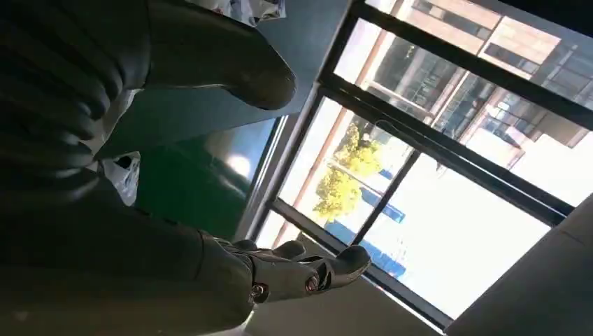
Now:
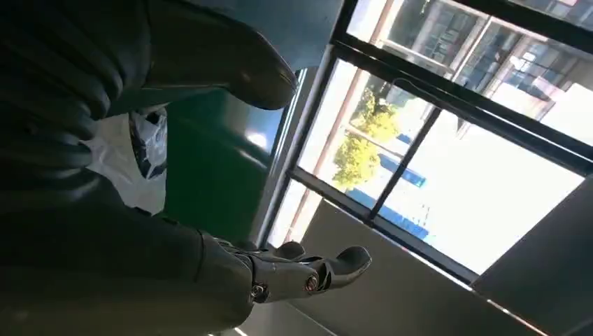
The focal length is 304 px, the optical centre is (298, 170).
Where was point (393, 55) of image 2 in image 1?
[376, 97]
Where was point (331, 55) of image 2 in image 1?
[318, 93]
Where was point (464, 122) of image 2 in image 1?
[442, 165]
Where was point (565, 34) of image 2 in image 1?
[533, 90]
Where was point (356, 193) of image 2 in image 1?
[335, 226]
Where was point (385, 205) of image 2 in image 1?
[364, 239]
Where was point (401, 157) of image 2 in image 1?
[381, 193]
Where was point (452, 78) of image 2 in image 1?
[432, 122]
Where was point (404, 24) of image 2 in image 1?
[390, 67]
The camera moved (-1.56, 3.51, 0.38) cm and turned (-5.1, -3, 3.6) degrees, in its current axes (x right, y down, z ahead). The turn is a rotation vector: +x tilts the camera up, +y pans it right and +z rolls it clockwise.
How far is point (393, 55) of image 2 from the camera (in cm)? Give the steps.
In image 1: (376, 97)
Lens distortion: small
With the camera's turn undone = (376, 97) rotated by (5.1, 3, -3.6) degrees = (390, 61)
Disparity in y = 61 − 55 = 6 px, too small to triangulate
Depth by eye ≈ 257.8 cm
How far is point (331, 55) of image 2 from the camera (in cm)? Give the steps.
In image 1: (318, 93)
Lens distortion: small
With the camera's turn undone = (318, 93) rotated by (5.1, 3, -3.6) degrees = (329, 61)
Disparity in y = 61 − 55 = 6 px, too small to triangulate
Depth by eye ≈ 281.0 cm
